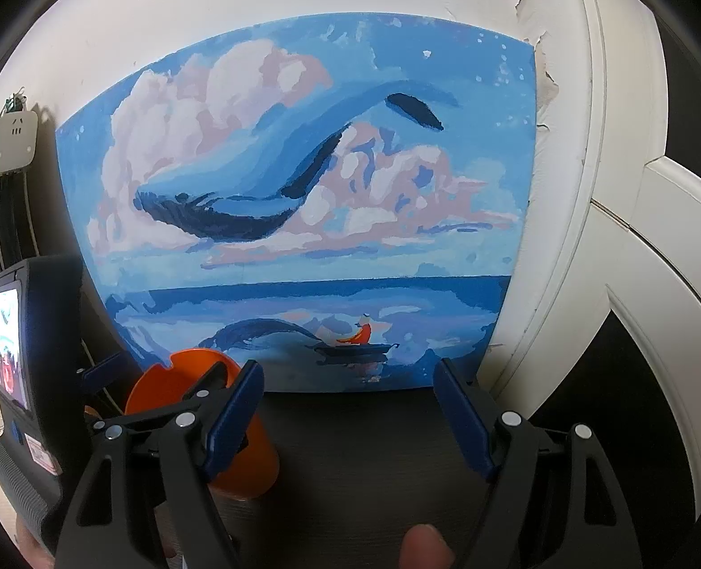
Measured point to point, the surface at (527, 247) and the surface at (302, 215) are 0.243 m apart.
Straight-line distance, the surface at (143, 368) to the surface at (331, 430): 0.300 m.
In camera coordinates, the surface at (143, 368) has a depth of 0.323 m.
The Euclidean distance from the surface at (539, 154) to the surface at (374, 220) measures 0.182 m.
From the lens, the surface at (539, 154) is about 0.200 m away.
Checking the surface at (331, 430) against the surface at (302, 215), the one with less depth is the surface at (302, 215).
